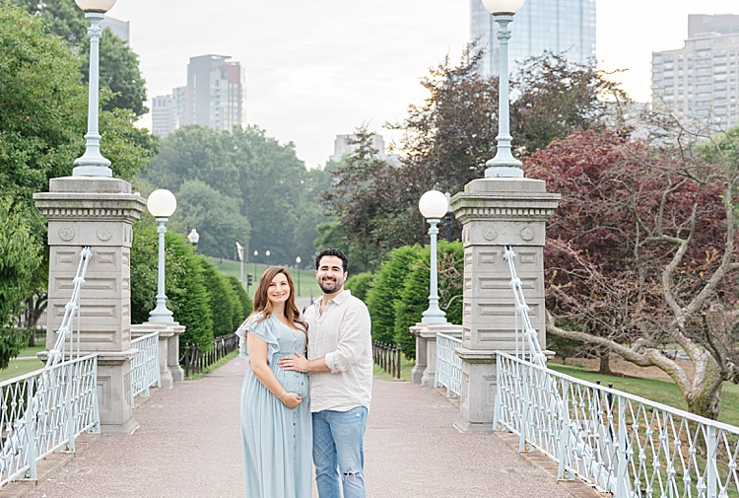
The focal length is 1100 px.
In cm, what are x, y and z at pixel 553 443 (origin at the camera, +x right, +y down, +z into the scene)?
(152, 161, 928)

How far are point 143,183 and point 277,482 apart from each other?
171ft

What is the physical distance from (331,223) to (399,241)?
82.0 feet

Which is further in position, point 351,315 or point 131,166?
point 131,166

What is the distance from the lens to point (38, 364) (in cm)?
2930

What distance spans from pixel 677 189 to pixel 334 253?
18.0 meters

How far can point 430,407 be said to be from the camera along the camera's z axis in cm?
1376

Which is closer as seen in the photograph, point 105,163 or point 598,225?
point 105,163

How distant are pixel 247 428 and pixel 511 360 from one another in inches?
203

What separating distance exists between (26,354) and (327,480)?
3034 cm

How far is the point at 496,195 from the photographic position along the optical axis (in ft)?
36.1

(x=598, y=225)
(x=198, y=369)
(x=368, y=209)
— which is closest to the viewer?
(x=598, y=225)

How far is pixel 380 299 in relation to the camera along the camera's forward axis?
29.0 metres

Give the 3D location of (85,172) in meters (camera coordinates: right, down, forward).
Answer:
(-2.89, -0.78, 11.00)

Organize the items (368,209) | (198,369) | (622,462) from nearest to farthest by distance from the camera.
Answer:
(622,462) < (198,369) < (368,209)

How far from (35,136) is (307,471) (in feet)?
50.2

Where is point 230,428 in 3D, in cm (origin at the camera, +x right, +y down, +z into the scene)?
(-147, 189, 1152)

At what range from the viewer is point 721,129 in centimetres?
1744

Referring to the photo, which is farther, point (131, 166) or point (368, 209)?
point (368, 209)

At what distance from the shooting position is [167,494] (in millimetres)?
7746

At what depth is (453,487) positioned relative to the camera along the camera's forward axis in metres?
8.19

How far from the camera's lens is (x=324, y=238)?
173ft

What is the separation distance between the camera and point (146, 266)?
2260 cm
